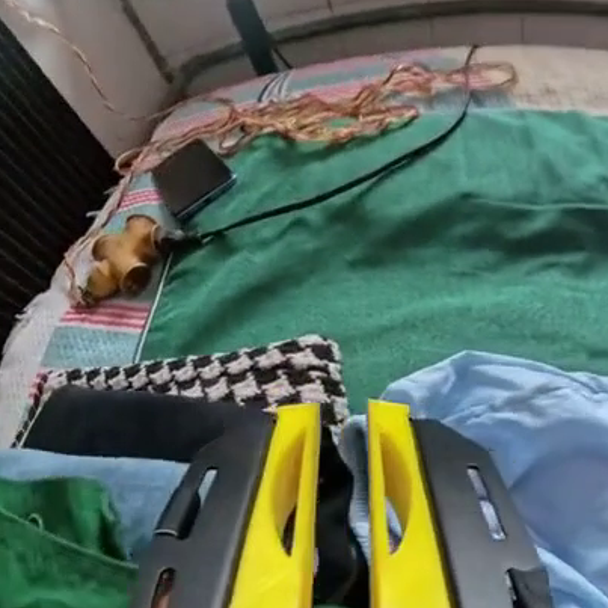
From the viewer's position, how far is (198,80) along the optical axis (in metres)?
1.419

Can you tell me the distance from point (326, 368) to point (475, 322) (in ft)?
0.648

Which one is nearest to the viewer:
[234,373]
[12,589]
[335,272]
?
[12,589]

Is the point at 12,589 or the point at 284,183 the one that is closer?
the point at 12,589

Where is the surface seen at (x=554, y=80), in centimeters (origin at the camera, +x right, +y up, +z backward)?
(44.0, 44.5, -67.5)

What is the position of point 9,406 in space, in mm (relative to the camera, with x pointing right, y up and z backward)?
(-440, -123, -540)

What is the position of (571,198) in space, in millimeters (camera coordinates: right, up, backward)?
(341, 157, -496)

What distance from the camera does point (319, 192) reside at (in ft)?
1.997

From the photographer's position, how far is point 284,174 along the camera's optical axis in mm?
651

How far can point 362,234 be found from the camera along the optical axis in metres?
0.569

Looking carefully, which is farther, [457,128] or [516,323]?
[457,128]

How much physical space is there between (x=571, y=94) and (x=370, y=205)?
45.7 centimetres

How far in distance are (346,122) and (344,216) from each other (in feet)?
0.663

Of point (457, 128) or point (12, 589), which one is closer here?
point (12, 589)

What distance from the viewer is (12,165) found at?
709 millimetres

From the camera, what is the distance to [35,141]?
2.487ft

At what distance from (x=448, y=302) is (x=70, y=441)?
1.445 ft

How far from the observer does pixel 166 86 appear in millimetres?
1398

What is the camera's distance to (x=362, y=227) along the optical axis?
0.572 m

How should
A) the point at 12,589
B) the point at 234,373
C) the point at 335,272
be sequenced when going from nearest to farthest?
the point at 12,589 < the point at 234,373 < the point at 335,272

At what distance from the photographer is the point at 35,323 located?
64.2 cm

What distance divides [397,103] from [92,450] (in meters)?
0.675

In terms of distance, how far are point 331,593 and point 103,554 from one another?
143 millimetres
